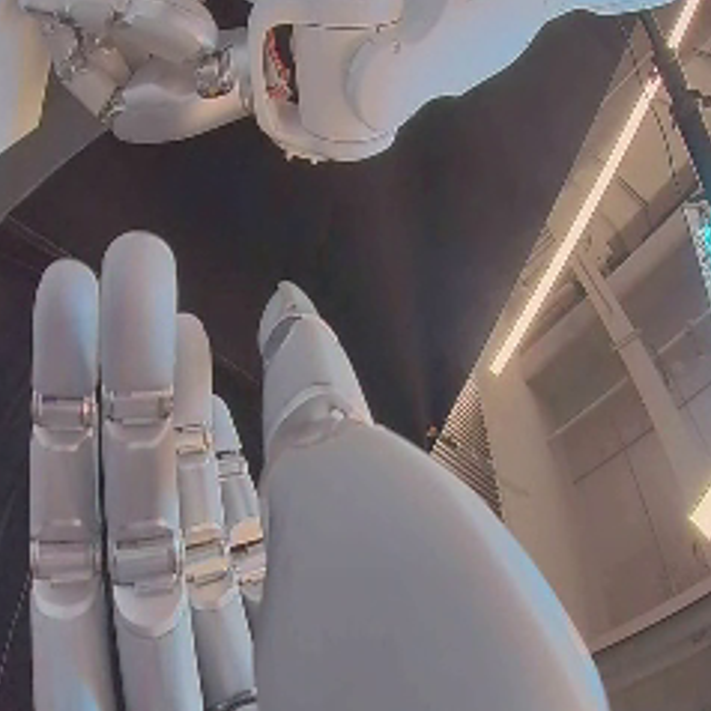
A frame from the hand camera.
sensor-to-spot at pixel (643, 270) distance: 107.3 inches.
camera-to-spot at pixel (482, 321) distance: 53.4 inches.
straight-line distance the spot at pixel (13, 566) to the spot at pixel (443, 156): 49.3 inches.
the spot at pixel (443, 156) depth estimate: 43.3 inches.
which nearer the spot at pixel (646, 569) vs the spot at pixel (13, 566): The spot at pixel (13, 566).
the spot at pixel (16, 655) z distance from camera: 17.4 inches.
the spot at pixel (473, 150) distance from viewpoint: 44.4 inches.
